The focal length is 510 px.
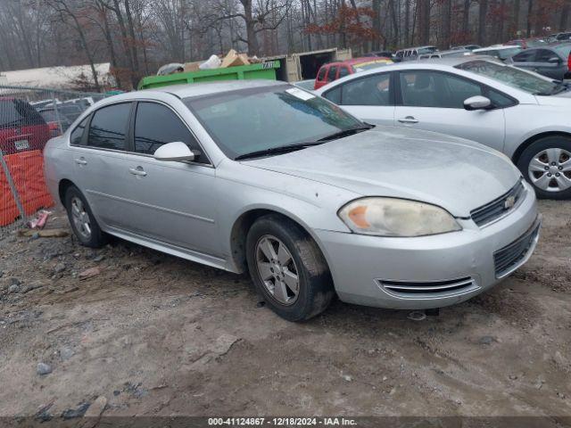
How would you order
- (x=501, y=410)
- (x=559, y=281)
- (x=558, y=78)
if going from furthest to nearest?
(x=558, y=78) → (x=559, y=281) → (x=501, y=410)

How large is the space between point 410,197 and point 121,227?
296cm

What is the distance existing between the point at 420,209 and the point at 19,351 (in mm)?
2892

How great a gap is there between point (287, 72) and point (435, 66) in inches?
587

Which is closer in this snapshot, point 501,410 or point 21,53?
point 501,410

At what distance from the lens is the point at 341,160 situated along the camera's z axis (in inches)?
134

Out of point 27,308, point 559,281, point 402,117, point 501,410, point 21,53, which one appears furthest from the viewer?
point 21,53

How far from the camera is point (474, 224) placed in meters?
2.91

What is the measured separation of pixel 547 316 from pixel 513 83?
3384 millimetres

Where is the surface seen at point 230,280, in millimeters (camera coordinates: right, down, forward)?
(-463, 561, 4309)

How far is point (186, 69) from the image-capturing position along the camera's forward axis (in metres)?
15.3

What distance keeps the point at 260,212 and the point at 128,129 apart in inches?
70.5

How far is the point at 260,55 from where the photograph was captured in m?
48.0

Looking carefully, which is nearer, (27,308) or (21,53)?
(27,308)

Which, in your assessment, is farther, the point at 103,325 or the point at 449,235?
the point at 103,325

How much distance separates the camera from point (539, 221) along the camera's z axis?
3.50 meters

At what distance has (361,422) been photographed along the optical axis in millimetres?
2461

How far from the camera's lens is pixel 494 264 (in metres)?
2.95

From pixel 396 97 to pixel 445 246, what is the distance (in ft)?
12.4

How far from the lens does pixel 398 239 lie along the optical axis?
2.83 m

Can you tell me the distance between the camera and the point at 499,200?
10.3 ft

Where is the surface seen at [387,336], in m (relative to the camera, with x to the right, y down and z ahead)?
(0.63, 0.76, 3.16)

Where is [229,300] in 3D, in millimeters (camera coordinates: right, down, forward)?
(-427, 666, 3910)
